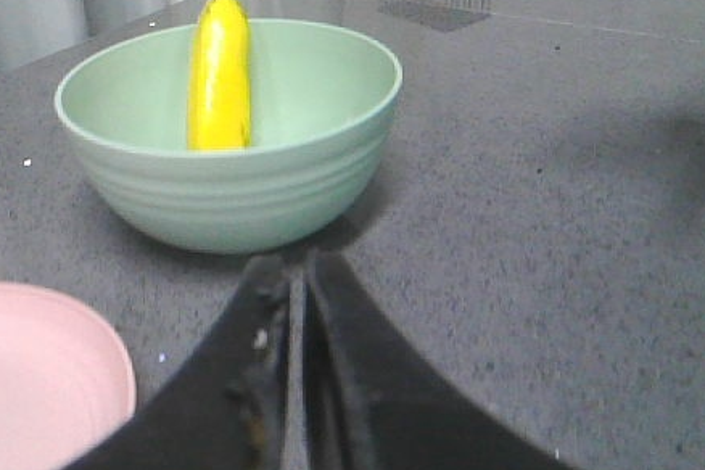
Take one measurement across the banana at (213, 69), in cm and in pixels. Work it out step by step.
True size ≈ 3.7 cm
Edges: (190, 69), (248, 69)
Apparent size = 248 − 190 = 58 px
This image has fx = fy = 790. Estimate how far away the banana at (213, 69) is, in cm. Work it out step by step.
Depth = focal length × true size ÷ apparent size = 790 × 3.7 ÷ 58 = 50.4 cm
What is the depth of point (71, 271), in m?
0.452
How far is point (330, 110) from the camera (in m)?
0.515
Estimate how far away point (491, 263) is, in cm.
44.5
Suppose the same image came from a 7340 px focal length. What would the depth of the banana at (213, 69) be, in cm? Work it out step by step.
Depth = focal length × true size ÷ apparent size = 7340 × 3.7 ÷ 58 = 468.2 cm
